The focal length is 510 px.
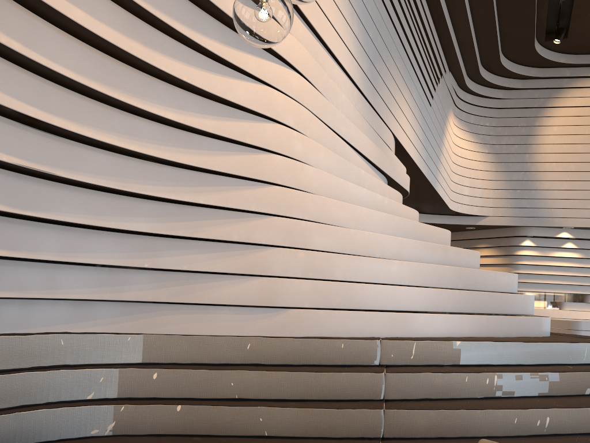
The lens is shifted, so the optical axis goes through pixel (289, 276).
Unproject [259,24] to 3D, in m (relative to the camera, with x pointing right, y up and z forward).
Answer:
(-0.08, 0.67, 1.35)

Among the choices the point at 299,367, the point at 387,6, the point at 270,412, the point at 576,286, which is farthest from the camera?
the point at 576,286

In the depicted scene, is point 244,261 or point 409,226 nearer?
point 244,261

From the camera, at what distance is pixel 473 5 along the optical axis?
7.60 m

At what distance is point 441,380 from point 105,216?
2.16 m

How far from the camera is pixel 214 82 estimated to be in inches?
102

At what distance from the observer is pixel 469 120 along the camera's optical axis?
1000 centimetres

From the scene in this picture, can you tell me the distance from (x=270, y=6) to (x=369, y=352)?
2245mm

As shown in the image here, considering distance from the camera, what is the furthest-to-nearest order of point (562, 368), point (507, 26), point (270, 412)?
point (507, 26)
point (562, 368)
point (270, 412)

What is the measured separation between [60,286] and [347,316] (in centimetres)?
167

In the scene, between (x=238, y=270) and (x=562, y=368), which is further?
(x=562, y=368)

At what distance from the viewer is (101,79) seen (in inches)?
85.4

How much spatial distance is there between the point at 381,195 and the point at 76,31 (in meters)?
2.84

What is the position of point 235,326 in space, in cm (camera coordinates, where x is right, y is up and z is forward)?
(-31, -29, 294)

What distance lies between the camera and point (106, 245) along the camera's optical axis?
257 centimetres

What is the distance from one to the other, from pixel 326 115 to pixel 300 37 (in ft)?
1.81

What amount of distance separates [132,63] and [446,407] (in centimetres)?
246

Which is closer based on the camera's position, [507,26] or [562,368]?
[562,368]

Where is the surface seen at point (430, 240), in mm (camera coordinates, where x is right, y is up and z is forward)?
(1188, 299, 4261)

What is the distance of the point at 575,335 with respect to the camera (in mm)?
4501

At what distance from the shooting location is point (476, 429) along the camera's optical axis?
2.96 m

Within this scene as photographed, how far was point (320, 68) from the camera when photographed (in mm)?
3403

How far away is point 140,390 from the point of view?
107 inches
